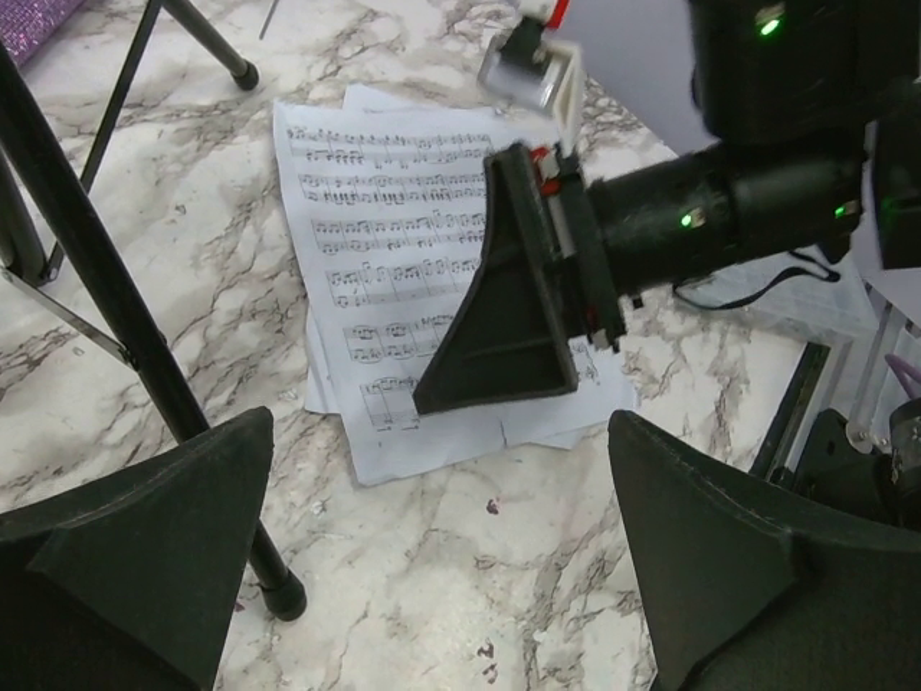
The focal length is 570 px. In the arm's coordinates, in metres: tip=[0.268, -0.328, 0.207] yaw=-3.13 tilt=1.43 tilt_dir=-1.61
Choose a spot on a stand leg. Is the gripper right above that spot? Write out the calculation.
Stand leg: pixel (26, 137)
Where the gripper would land: (329, 562)
Error right in the image ≈ -0.119 m
Error up in the image ≈ 0.067 m
Image right, in the arm's axes = (cos(yaw), sin(yaw)) = (cos(-3.13), sin(-3.13)) = (-1.000, -0.012)
Image up, in the arm's axes = (-sin(yaw), cos(yaw)) = (0.012, -1.000)
Move = error right × image right + error up × image up = -0.119 × (-1.000, -0.012) + 0.067 × (0.012, -1.000) = (0.120, -0.066) m
New position = tip + move = (0.268, -0.328) + (0.120, -0.066) = (0.388, -0.394) m
Distance to move = √(0.120² + (-0.066)²) = 0.137 m
Lined up (within 0.02 m)? 0.137 ≥ 0.02, so no
